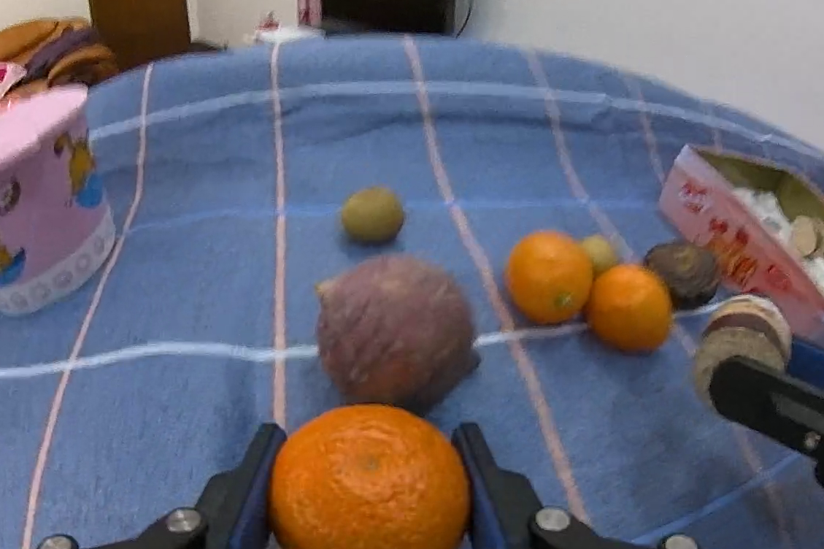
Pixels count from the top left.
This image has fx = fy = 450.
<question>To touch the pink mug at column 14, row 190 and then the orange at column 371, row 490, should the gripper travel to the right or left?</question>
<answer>Right</answer>
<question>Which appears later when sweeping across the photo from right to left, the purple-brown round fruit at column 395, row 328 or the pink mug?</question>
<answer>The pink mug</answer>
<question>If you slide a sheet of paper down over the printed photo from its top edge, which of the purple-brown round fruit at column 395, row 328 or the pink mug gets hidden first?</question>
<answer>The pink mug</answer>
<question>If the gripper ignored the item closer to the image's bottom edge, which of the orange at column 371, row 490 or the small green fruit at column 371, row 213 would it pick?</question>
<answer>The small green fruit</answer>
